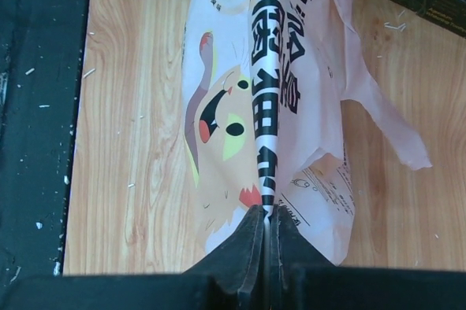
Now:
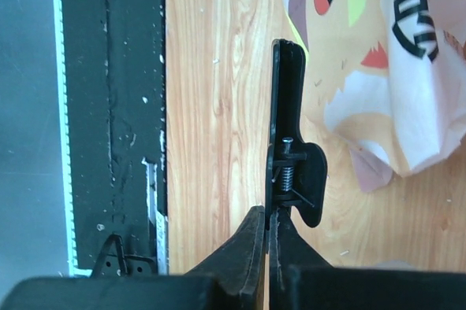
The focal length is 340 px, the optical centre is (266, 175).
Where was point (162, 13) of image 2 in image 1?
[73, 132]
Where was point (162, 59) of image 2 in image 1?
[67, 180]
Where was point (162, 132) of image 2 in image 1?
[58, 264]
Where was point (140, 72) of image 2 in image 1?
[37, 194]
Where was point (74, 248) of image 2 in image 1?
out of view
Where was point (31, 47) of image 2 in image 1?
out of view
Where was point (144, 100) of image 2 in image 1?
[38, 225]
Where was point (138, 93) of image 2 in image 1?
[30, 217]
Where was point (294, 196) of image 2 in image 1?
moved
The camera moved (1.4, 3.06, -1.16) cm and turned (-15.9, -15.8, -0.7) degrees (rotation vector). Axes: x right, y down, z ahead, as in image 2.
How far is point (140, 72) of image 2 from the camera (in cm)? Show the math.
Same point in image 1: (37, 194)
Lens distortion: small
With the camera's turn undone = (37, 194) rotated by (15.9, 15.8, 0.7) degrees = (152, 100)
Disparity in y = 100 - 72 = 28 px
Pixels from centre = 100 - 175 = -75 px
Depth = (focal length * move down - pixels from centre * move ahead) / disparity = (340 * 3.06 - (-75) * (-1.16)) / 28 = (1040.4 - 87) / 28 = 953.4 / 28 = 34.0 cm
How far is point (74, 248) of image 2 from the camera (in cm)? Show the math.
Same point in image 1: out of view, so can't triangulate
Estimated depth ~ 38.6 cm
